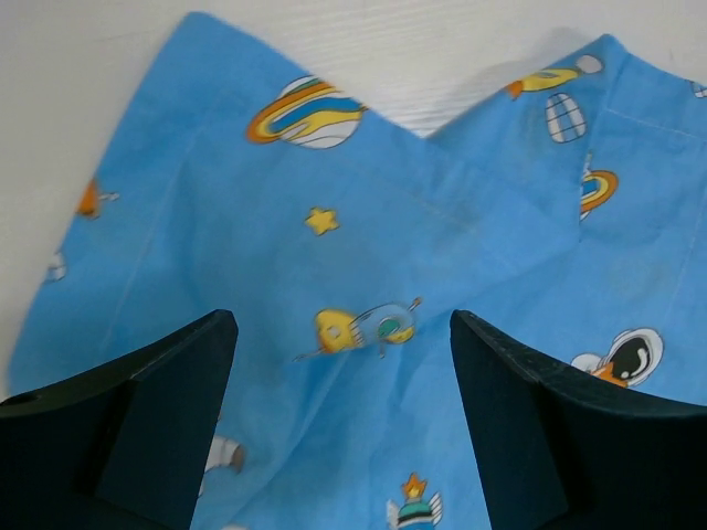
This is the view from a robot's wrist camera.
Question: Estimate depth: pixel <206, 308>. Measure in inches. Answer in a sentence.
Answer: Measured from the camera, pixel <206, 308> is 7.4 in away.

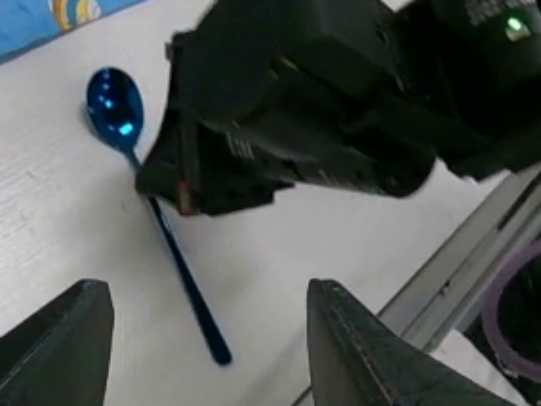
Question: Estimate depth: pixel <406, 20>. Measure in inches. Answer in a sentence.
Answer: Measured from the camera, pixel <406, 20> is 12.6 in away.

